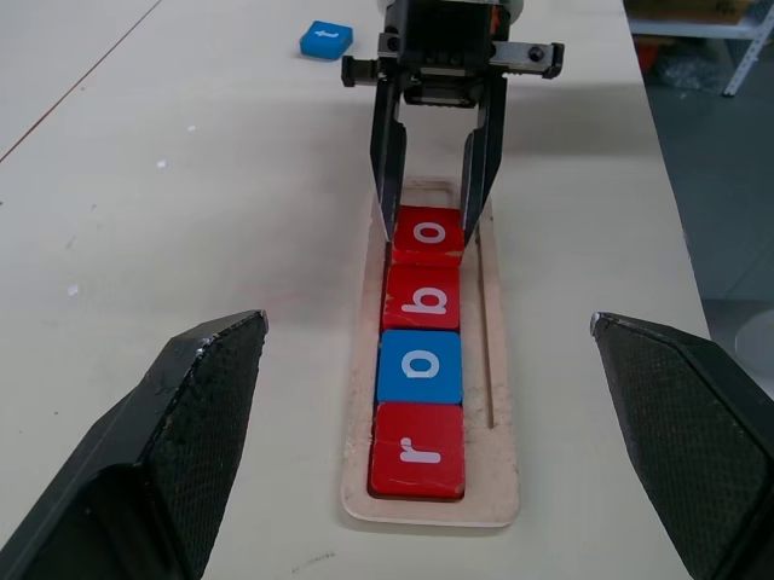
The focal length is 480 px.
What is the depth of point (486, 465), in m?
0.16
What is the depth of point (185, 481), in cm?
6.6
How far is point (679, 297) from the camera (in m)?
0.21
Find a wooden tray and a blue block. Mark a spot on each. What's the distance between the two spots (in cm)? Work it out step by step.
Wooden tray: at (503, 459), depth ≈ 16.2 cm
Blue block: at (327, 38), depth ≈ 33.4 cm
Difference across the image ≈ 25.0 cm
Depth difference = 33.4 − 16.2 = 17.2 cm
Total distance = √(difference across the image² + depth difference²) = √(25.0² + 17.2²) = 30.3 cm
